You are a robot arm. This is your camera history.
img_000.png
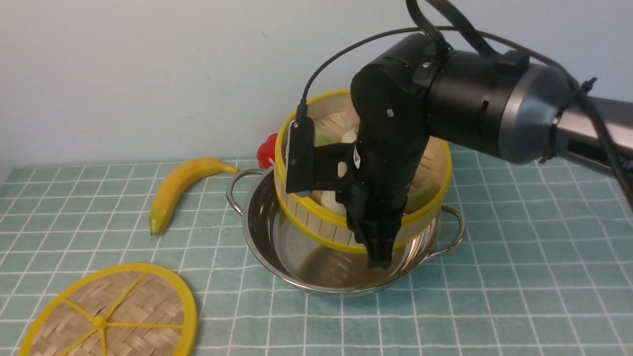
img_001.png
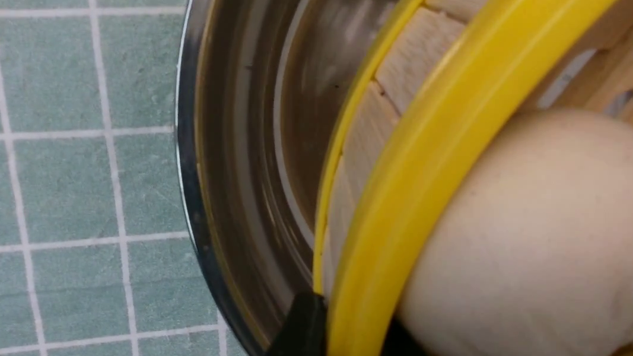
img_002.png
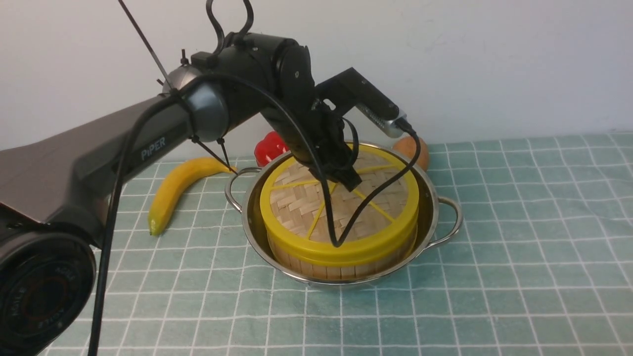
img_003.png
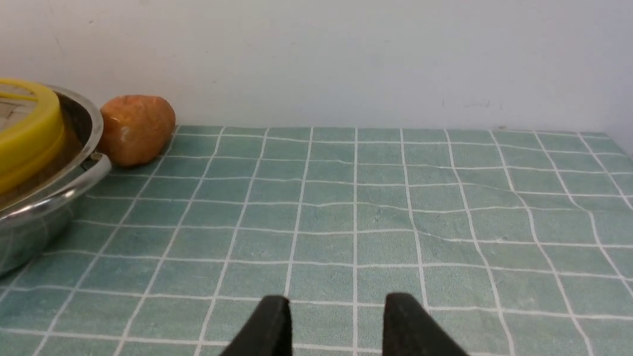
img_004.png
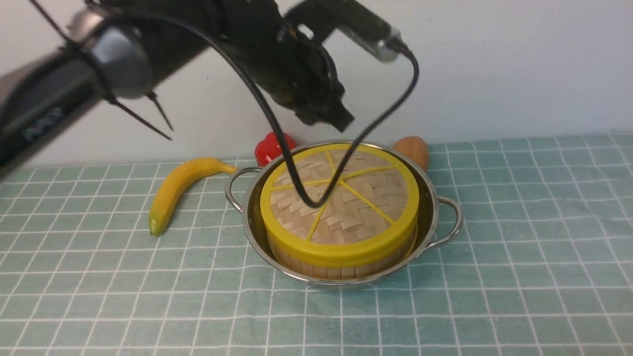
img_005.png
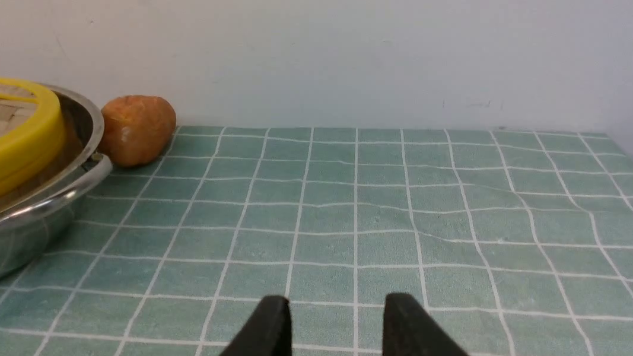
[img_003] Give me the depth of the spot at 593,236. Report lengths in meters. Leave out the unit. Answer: 0.42
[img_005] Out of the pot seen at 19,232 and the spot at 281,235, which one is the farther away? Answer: spot at 281,235
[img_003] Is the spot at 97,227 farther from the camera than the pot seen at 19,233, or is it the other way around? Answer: spot at 97,227
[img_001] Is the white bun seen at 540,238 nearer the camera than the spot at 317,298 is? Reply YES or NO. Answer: YES
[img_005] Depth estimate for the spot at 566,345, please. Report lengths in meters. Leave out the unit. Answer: 0.33
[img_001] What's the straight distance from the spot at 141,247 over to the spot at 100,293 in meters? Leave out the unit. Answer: 0.03
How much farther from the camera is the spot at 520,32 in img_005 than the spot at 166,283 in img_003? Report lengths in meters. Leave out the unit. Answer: 0.14
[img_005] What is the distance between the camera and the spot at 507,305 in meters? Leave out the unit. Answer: 0.36
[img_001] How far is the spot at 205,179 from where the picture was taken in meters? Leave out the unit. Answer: 0.17
